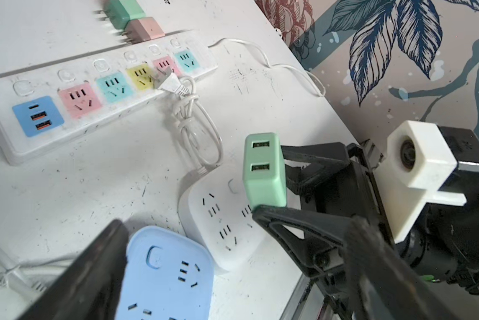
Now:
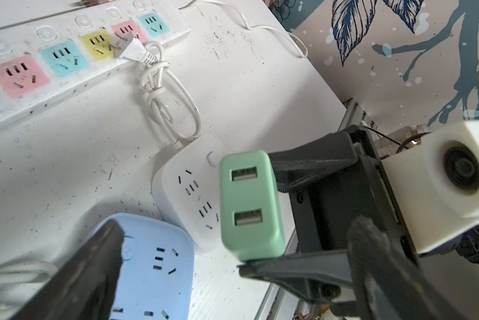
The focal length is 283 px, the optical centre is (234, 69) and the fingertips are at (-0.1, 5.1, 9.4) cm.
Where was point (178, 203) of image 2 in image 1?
[201, 223]
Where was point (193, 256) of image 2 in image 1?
[212, 275]
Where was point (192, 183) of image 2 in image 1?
[214, 206]
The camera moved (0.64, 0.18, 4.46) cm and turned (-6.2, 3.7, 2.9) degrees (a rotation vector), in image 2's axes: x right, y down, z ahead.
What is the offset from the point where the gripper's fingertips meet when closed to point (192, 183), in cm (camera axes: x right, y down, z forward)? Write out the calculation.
Same point in image 1: (214, 206)
Lens distortion: small, but non-square pixels can throw off triangulation
Estimated depth ≈ 30.4 cm
Right of the camera ≈ -4.5 cm
Down from the camera ≈ 11.4 cm
From the fingertips = (right, down, depth) - fingertips = (-4.5, 11.4, 30.4) - (-0.1, 5.1, 9.4) = (-4.4, 6.3, 21.0) cm
Between the fingers? no
